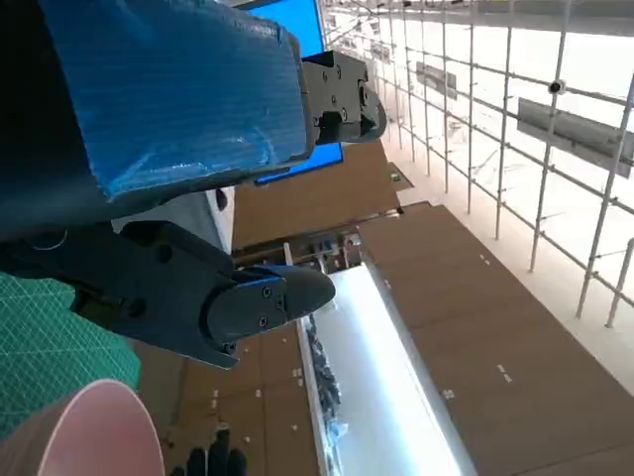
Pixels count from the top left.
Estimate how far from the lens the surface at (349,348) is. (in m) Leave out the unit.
3.02
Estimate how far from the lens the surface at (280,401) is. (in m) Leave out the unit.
2.26
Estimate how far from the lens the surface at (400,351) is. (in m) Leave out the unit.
2.90
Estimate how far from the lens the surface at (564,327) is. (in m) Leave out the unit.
2.46
